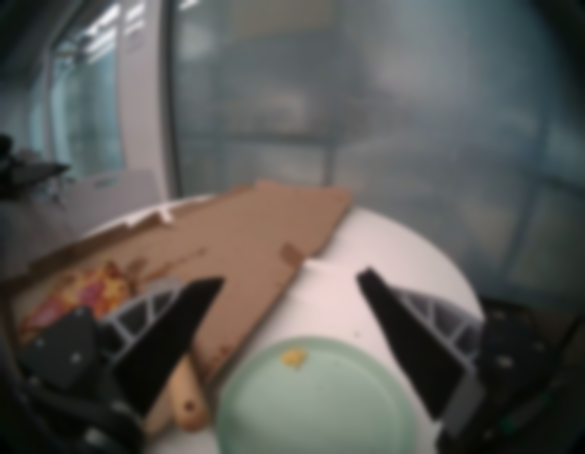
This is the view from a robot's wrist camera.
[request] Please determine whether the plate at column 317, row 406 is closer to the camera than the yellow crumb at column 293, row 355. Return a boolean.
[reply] true
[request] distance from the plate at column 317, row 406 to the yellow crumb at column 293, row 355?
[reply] 2.4 inches
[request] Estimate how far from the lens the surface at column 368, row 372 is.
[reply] 9.0 inches
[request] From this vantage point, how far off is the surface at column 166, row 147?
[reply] 47.6 inches
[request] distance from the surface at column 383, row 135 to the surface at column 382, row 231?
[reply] 14.6 inches
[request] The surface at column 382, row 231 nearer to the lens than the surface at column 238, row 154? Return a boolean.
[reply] true
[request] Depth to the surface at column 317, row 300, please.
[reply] 13.8 inches
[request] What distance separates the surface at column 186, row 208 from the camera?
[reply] 26.6 inches
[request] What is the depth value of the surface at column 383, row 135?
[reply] 29.6 inches
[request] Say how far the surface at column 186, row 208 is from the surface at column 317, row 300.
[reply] 20.3 inches
